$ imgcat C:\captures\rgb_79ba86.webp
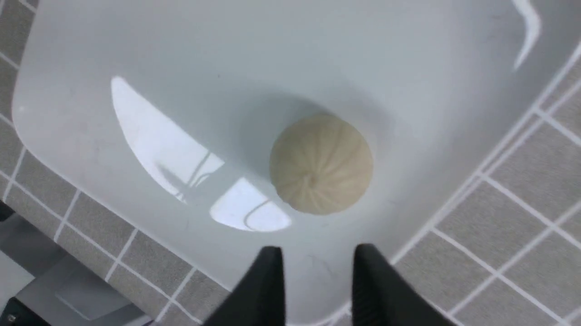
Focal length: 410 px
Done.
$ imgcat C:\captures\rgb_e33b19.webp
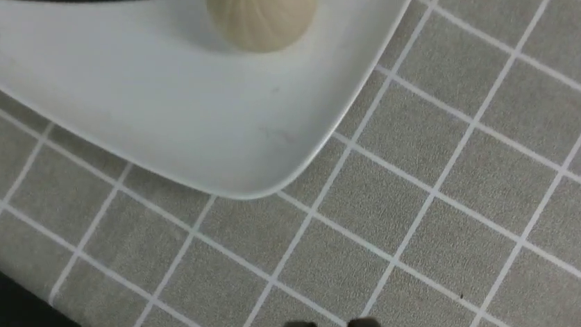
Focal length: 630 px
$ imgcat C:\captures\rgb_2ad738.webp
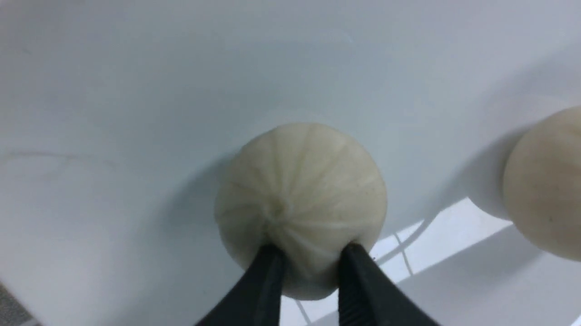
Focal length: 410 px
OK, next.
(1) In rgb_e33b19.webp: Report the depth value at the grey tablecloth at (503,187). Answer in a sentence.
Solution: It's 31.5 cm away.
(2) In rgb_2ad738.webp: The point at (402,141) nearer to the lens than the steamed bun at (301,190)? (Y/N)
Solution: N
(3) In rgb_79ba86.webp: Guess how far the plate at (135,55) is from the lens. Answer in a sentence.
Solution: That's 23.9 cm.
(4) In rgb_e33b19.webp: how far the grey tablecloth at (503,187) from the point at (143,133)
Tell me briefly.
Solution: About 18.6 cm, straight-line.
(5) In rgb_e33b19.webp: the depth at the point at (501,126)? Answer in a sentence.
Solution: The depth is 32.0 cm.
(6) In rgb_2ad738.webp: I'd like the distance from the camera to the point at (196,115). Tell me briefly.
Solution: Roughly 12.7 cm from the viewpoint.
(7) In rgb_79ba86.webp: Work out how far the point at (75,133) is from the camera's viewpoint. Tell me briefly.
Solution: Approximately 26.1 cm.
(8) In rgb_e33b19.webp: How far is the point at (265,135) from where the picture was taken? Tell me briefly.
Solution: Roughly 32.2 cm from the viewpoint.
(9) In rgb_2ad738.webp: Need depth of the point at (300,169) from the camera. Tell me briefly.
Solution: 10.5 cm.
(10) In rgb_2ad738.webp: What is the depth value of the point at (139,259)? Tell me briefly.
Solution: Somewhere near 13.5 cm.
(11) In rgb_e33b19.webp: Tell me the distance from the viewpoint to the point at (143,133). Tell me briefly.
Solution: Around 33.1 cm.
